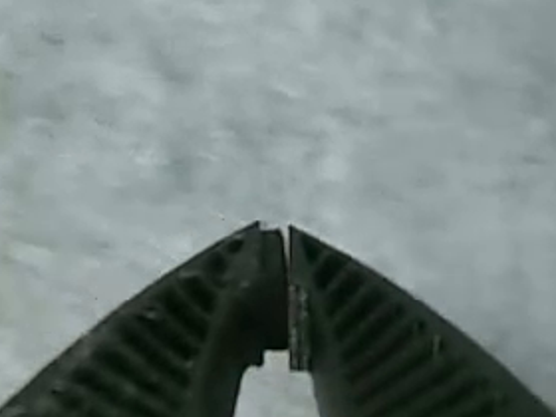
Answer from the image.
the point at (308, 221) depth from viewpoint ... 21 cm.
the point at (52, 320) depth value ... 22 cm.
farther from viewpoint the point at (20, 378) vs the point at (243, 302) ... The point at (20, 378).
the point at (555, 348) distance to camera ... 22 cm.
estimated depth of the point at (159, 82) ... 20 cm.
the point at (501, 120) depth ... 21 cm.
